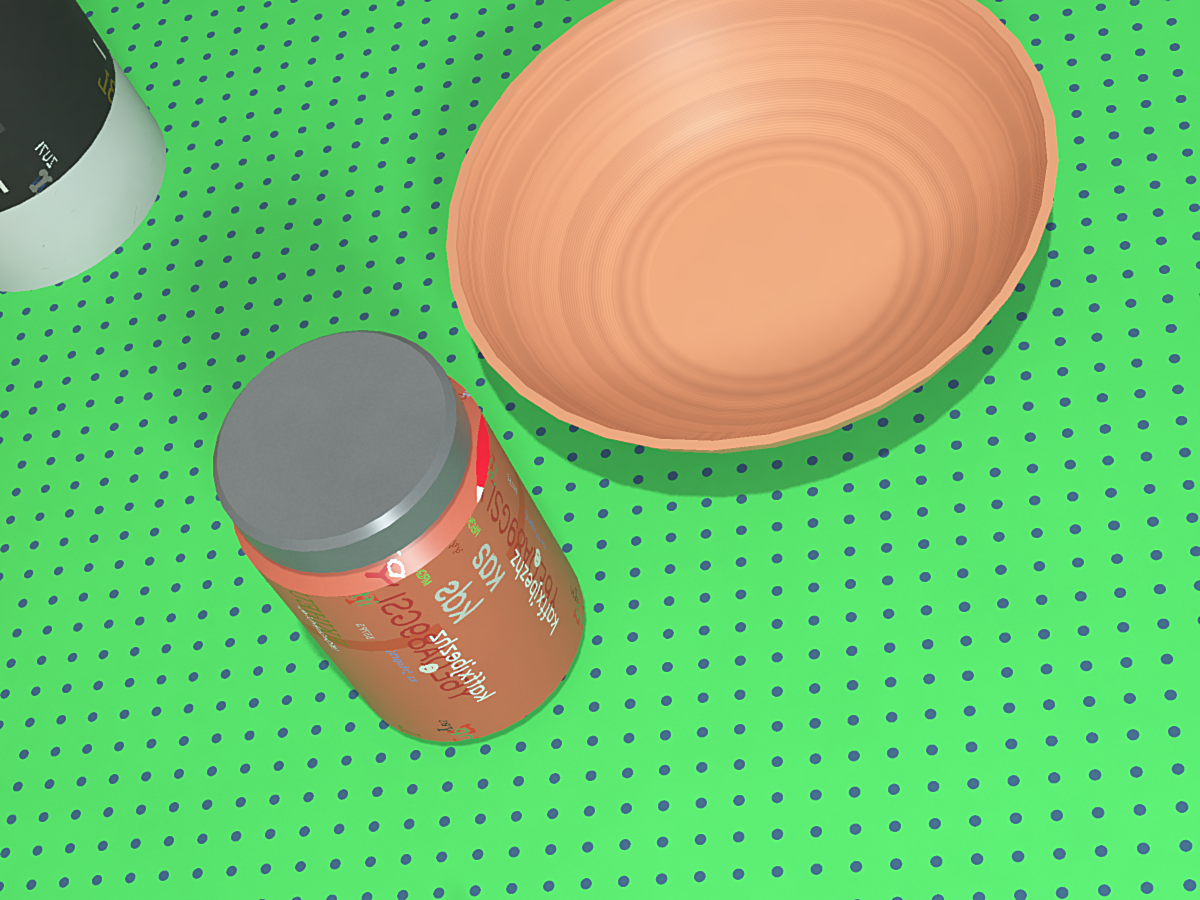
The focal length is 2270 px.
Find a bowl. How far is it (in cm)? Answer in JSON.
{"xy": [750, 213], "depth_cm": 70.0}
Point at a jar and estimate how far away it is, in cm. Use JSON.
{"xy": [399, 534], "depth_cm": 54.8}
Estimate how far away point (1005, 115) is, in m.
0.660
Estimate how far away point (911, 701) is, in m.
0.604
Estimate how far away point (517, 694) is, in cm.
61.7
